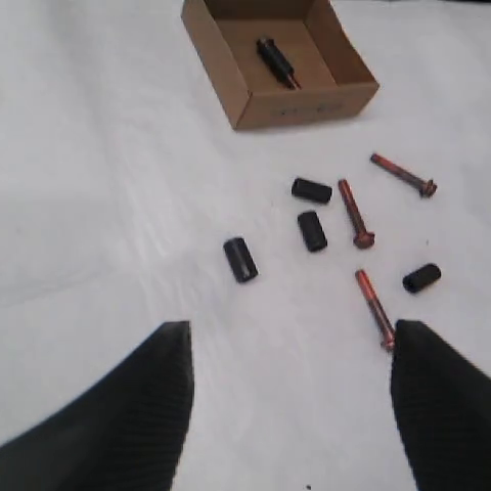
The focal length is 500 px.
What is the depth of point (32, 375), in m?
0.309
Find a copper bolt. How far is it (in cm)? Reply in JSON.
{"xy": [375, 307], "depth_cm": 41.6}
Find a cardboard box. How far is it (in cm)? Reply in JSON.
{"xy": [258, 97], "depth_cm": 42.5}
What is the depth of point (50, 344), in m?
0.321
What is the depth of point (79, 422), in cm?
7.5
